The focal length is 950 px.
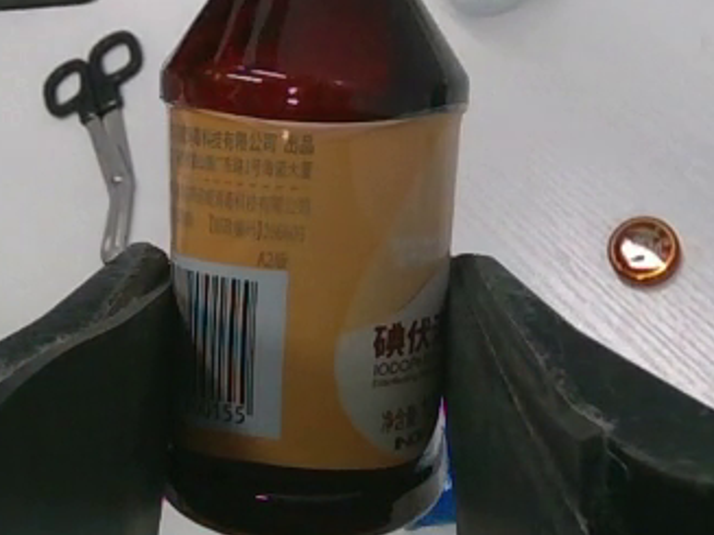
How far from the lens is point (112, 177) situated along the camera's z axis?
0.47 m

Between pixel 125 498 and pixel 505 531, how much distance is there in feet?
0.14

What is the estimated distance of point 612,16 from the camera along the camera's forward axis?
0.40 metres

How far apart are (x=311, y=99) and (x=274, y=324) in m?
0.03

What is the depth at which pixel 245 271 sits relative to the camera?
0.392 ft

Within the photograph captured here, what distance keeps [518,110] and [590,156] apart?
0.04 metres

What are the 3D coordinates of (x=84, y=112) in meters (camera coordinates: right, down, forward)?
(-0.146, -0.083, 0.494)

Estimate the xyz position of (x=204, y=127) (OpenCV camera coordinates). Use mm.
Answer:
(-19, -18, 118)

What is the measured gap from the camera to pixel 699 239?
0.35 meters

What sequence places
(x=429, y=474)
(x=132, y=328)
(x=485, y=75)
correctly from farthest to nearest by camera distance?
(x=485, y=75) → (x=429, y=474) → (x=132, y=328)

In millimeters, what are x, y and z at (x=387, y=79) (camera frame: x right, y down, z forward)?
(4, -24, 117)

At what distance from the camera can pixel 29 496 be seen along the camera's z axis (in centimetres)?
7.6

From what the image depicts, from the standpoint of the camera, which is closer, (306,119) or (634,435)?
(634,435)

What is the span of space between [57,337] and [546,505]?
5.4cm

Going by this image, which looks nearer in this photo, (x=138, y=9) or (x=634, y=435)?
(x=634, y=435)

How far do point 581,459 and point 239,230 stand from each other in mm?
57

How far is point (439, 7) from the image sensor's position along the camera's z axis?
43.3 cm

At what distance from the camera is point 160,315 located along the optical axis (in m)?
0.12

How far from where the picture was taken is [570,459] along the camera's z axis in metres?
0.08

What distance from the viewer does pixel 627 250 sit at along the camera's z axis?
1.179 feet

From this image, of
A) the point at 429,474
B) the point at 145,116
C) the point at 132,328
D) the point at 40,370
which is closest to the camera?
the point at 40,370

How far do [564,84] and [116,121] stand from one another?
233mm

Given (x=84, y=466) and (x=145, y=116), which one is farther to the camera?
(x=145, y=116)
